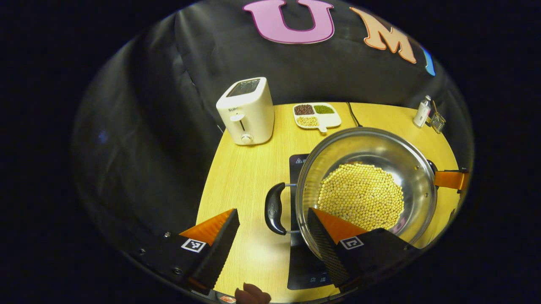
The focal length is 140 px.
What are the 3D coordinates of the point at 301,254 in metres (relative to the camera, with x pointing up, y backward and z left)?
(-0.191, -0.166, -0.052)

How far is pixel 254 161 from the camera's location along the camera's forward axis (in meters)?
0.359

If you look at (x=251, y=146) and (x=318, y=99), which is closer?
(x=251, y=146)

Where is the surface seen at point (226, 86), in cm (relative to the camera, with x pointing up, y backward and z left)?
(30.4, -44.1, 17.5)

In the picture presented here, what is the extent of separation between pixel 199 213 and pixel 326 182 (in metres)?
0.305

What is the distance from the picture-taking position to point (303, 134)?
40.0cm

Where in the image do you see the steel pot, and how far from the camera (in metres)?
(363, 145), 0.211 metres

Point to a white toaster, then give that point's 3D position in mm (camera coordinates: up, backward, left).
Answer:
[247,110], at (117, -291, 55)

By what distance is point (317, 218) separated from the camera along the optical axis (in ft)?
0.369

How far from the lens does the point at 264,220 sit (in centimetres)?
25.4

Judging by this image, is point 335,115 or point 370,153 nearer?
point 370,153

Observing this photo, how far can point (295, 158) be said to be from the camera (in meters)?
0.290

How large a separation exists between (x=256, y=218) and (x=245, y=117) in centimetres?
26.2

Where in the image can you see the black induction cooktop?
(302, 261)

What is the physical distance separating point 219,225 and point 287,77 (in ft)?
1.668

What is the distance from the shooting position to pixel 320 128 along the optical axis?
0.386m

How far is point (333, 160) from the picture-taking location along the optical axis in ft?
0.718

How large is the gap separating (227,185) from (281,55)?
48.6 cm

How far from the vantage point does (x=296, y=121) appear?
1.393 feet
